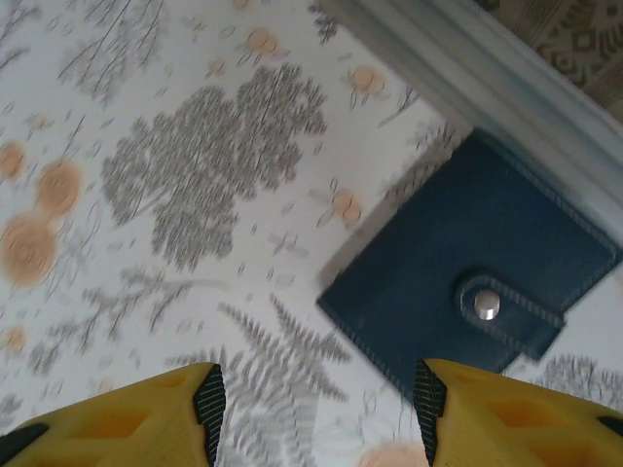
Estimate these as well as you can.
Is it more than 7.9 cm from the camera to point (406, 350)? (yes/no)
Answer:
Yes.
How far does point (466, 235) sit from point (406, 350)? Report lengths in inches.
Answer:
2.1 in.
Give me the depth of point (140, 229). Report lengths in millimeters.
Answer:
205 mm.
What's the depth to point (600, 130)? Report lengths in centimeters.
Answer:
16.6 cm.
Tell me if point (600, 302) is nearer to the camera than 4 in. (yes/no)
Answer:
No.
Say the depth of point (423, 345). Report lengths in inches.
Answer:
6.2 in.
